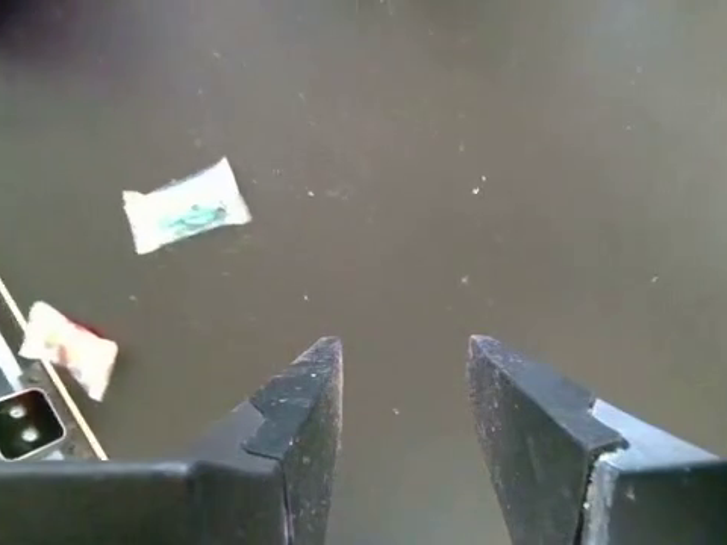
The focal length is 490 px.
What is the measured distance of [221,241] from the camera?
0.299m

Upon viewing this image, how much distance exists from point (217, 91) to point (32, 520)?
29.1cm

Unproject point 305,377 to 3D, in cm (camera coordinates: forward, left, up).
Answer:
(8.1, 1.0, -1.7)

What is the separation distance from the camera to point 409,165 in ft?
0.847

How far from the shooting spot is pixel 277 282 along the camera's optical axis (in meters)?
0.289

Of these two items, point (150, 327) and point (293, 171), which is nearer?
point (293, 171)

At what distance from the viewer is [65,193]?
334 millimetres

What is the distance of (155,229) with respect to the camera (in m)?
0.312

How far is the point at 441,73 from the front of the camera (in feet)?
0.816

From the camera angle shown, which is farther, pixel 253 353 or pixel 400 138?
pixel 253 353

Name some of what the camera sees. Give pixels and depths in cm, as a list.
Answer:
- greenish sweet [185,208]: 30.4 cm

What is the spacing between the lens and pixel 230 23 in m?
0.283

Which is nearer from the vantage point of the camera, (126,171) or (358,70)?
(358,70)

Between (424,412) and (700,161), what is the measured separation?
0.592 ft

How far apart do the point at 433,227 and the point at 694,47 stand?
14.0 cm

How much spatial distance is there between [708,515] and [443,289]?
0.716ft

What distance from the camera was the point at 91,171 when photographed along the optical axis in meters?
0.325

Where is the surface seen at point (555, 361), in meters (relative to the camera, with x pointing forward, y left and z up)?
(0.245, -0.096, -0.045)
